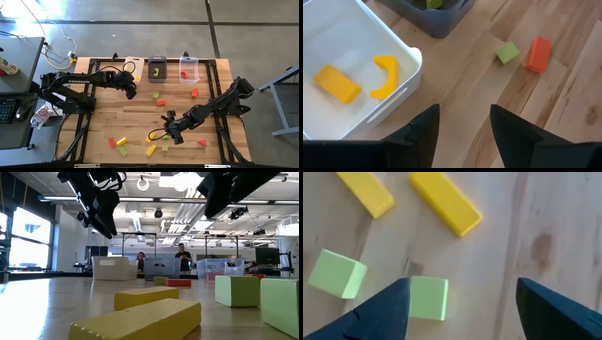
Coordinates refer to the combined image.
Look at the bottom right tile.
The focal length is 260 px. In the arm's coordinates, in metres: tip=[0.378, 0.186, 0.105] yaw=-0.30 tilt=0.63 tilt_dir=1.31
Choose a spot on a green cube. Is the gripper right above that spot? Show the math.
Green cube: at (429, 298)
Going straight down, the gripper lands at: (457, 302)
Error right in the image: about -0.022 m
Error up in the image: about 0.001 m
Image right, in the arm's axes = (cos(yaw), sin(yaw)) = (cos(-0.30), sin(-0.30)) = (0.955, -0.296)
Image up, in the arm's axes = (-sin(yaw), cos(yaw)) = (0.296, 0.955)
Move = error right * image right + error up * image up = -0.022 * (0.955, -0.296) + 0.001 * (0.296, 0.955) = (-0.021, 0.007) m
Target = tip + move = (0.378, 0.186) + (-0.021, 0.007) = (0.357, 0.193) m
Distance to move = sqrt((-0.021)^2 + 0.007^2) = 0.022 m
Lined up (within 0.02 m)? 0.022 >= 0.02, so no
